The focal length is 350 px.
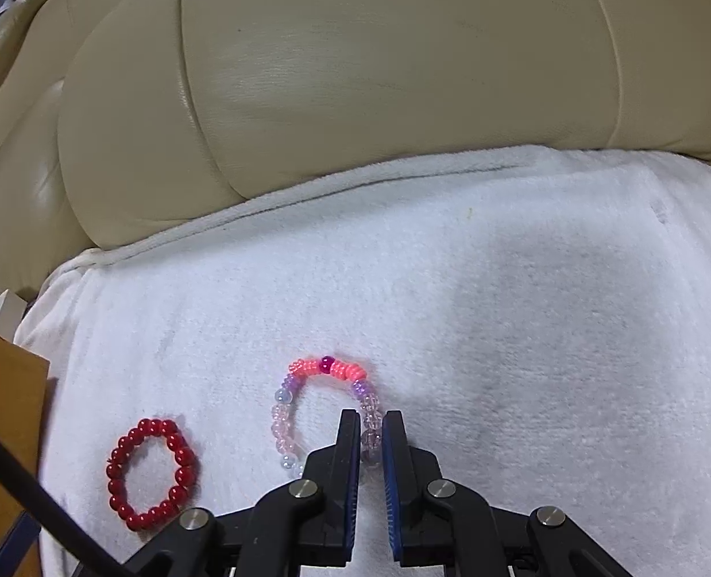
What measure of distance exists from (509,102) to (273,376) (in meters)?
0.202

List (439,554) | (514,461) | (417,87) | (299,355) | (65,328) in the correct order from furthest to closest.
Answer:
(65,328) > (417,87) > (299,355) > (514,461) > (439,554)

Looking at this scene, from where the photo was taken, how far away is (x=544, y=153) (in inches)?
7.35

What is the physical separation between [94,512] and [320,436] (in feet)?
0.527

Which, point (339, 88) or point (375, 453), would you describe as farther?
point (339, 88)

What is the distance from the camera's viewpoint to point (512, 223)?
0.167m

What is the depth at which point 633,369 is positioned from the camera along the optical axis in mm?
108

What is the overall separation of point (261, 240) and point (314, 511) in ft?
0.564

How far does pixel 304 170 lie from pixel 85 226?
27.5 centimetres

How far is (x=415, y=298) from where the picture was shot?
15.7 cm

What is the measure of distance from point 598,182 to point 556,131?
45mm

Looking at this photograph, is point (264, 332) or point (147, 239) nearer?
point (264, 332)

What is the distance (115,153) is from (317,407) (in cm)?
26.9

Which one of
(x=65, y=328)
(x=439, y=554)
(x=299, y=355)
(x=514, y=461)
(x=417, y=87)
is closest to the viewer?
(x=439, y=554)

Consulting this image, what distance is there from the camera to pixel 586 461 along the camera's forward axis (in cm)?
9.7

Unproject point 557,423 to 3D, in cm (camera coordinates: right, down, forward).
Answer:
(7.6, 4.8, 10.9)

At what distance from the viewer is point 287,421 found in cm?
13.8

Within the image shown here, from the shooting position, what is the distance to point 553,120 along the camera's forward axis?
0.180 m

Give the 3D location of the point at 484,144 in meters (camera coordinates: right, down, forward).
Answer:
(0.078, -0.091, 0.197)

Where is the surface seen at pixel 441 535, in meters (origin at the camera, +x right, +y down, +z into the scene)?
(0.019, 0.055, 0.063)

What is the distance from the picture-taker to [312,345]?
0.157 metres

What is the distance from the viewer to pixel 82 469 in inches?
6.12

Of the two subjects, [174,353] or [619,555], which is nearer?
[619,555]
